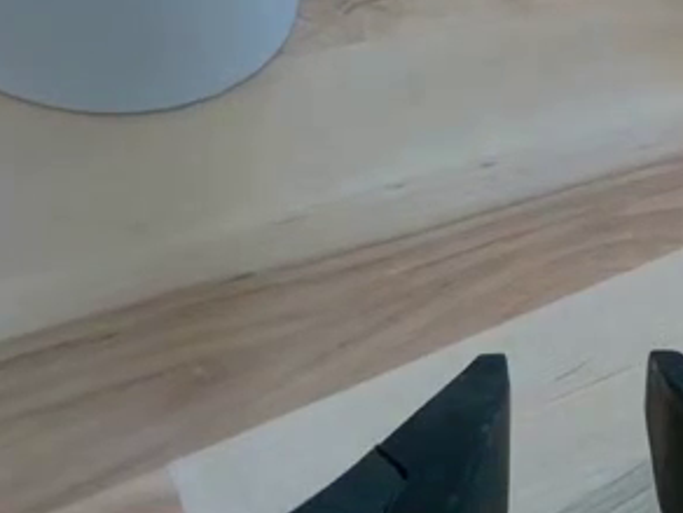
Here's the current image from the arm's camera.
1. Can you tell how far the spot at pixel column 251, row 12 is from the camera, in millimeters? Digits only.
173
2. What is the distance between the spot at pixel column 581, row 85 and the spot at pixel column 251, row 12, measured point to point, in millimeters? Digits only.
95
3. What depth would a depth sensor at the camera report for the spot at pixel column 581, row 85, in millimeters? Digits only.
210
